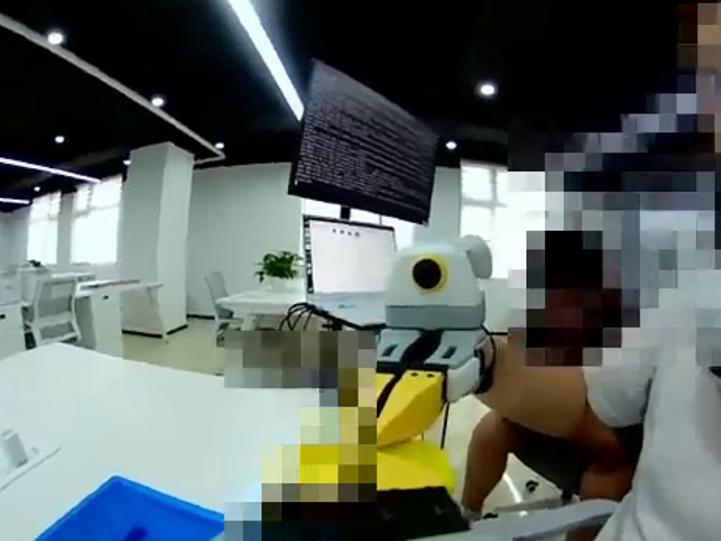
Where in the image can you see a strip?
(13, 449)

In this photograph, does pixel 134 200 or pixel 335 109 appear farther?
pixel 134 200

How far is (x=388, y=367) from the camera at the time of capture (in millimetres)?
199

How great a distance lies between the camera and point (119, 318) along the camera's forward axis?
249.9cm

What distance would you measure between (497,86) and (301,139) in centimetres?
296.8

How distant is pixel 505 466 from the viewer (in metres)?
0.915

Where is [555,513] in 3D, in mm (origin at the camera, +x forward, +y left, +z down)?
(347, -319, 381)

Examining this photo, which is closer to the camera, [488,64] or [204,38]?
[204,38]

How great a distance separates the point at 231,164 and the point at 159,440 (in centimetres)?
520.9

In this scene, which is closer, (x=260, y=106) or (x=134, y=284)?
(x=134, y=284)

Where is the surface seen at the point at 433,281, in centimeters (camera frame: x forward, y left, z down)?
(24.7, -5.6, 0.8)

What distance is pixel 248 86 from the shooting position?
3.004 m

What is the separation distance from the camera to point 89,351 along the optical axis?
2.480 feet

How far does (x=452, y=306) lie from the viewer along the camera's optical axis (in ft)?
0.787

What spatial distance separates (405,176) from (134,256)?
160.43 inches

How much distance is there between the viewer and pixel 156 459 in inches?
14.04

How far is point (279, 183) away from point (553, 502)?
497.6 centimetres

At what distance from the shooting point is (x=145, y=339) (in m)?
3.543
